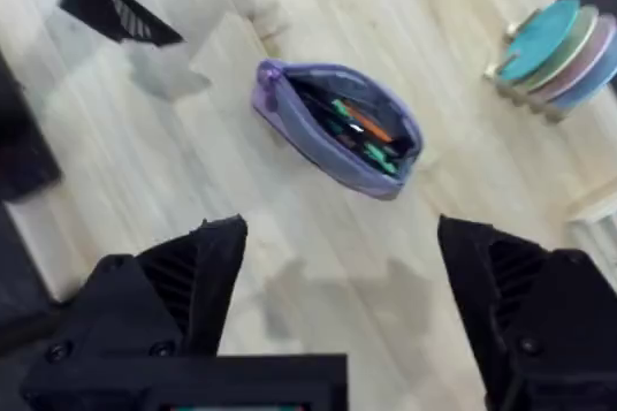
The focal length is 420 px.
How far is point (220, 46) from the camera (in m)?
0.543
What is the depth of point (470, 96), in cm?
56.8
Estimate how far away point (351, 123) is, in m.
0.511
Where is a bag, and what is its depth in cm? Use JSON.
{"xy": [342, 119], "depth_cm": 51.1}
